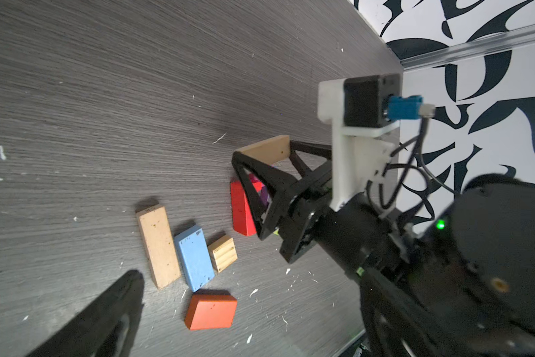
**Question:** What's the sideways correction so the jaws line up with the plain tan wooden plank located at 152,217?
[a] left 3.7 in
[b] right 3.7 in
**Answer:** a

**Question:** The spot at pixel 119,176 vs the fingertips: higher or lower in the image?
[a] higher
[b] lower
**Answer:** a

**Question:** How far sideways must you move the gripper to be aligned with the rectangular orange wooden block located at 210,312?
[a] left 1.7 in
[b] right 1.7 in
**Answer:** a

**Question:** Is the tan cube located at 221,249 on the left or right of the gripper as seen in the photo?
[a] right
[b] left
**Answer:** b

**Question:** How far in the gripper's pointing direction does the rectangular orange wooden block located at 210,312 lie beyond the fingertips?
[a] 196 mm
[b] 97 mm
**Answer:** b

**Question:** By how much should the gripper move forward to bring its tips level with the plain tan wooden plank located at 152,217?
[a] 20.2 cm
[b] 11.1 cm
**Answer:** b

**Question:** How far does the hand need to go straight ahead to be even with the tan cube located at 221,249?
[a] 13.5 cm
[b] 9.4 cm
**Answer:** a

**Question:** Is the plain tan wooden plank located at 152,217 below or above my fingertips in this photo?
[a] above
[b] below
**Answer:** a

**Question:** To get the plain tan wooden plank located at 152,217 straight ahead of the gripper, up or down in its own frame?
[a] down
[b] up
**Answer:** a

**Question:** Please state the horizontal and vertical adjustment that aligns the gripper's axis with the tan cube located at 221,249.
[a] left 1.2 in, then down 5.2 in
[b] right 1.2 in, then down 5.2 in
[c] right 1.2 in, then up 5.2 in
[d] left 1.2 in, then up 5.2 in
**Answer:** a

